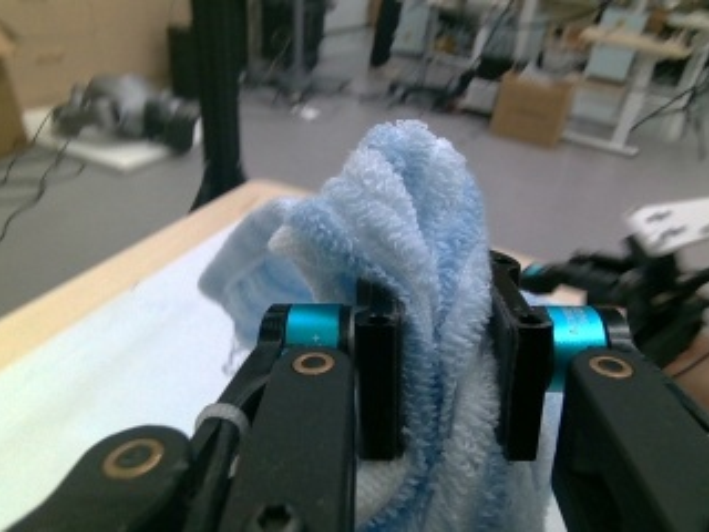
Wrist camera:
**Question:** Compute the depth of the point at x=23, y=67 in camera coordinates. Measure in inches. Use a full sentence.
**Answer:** From where the picture was taken, the point at x=23, y=67 is about 92 in away.

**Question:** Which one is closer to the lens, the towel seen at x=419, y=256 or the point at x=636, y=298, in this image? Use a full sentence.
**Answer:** Between the towel seen at x=419, y=256 and the point at x=636, y=298, the one closer to the camera is the towel seen at x=419, y=256.

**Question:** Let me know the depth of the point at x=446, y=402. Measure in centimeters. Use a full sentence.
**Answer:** The camera is separated from the point at x=446, y=402 by 9 cm.

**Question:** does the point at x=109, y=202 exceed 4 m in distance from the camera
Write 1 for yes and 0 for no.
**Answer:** 0

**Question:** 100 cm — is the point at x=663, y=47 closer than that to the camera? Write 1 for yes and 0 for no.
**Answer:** 0

